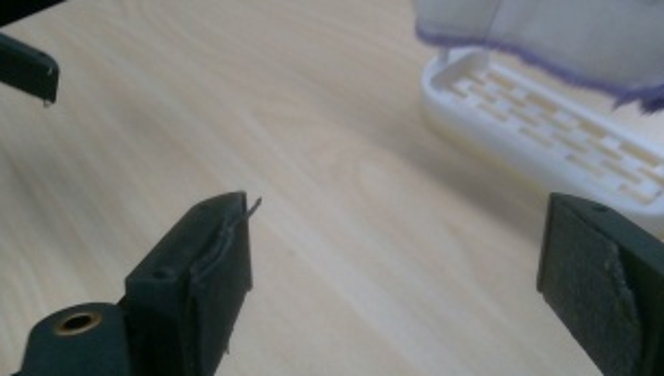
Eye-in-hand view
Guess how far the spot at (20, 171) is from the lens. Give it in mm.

The spot at (20, 171) sits about 320 millimetres away.

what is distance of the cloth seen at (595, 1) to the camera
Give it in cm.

17.6 centimetres.

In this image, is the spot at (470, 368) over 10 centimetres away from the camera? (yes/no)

yes

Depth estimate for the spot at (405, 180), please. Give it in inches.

About 10.8 inches from the camera.

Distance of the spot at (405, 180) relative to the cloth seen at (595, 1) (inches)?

Best guess: 5.2 inches.

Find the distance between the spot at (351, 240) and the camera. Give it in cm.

25.3 centimetres, roughly.

